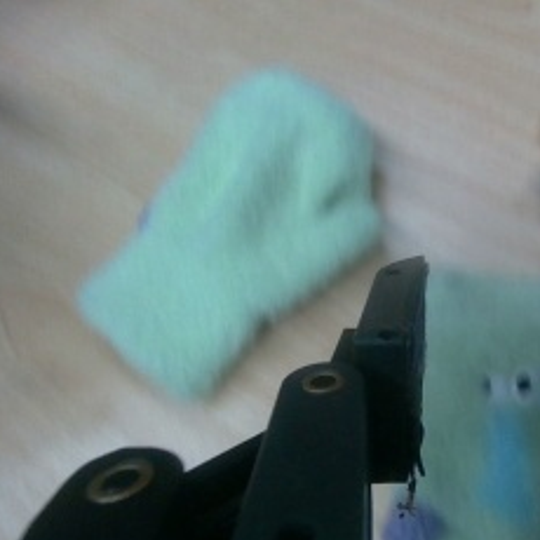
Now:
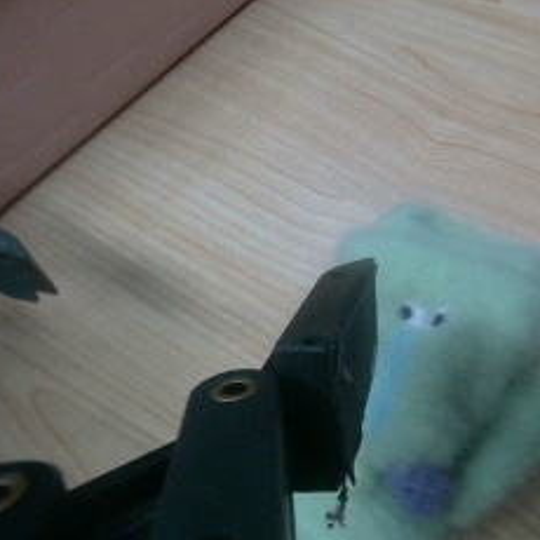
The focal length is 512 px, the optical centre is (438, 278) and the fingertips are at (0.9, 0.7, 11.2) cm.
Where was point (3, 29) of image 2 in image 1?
out of view
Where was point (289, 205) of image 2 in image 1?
[162, 54]
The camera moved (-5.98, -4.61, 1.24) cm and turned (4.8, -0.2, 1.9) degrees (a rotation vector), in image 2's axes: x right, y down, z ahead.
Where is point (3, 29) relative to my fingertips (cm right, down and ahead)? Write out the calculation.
In image 1: out of view, so can't triangulate
Estimated depth ≈ 19.7 cm
Right of the camera ≈ -16.9 cm
Down from the camera ≈ -9.7 cm
Offset = (right, down, depth) − fingertips = (-16.9, -9.7, 19.7) − (0.9, 0.7, 11.2) = (-17.8, -10.4, 8.5) cm
Between the fingers? no
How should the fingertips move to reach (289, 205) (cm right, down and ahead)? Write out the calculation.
In image 1: (162, 54)
Lens distortion: small
Corrected for the turn = (162, 54) rotated by (-4.8, 0.2, -1.9) degrees = (167, 113)
Parallax in x = 167 − 289 = -122 px
Pixels from centre = 167 − 438 = -271 px
Depth = (focal length × move right − pixels from centre × move ahead) ÷ parallax = (512 × (-5.98) − (-271) × 1.24) ÷ (-122) = (-3061.76 − (-336.04)) ÷ (-122) = -2725.72 ÷ (-122) = 22.3 cm
Right of the camera = (x − centre x) × depth ÷ focal length = (289 − 438) × 22.3 ÷ 512 = -6.5 cm
Down from the camera = (y − centre y) × depth ÷ focal length = (205 − 278) × 22.3 ÷ 512 = -3.2 cm
Offset = (right, down, depth) − fingertips = (-6.5, -3.2, 22.3) − (0.9, 0.7, 11.2) = (-7.4, -3.9, 11.1) cm
Between the fingers? no
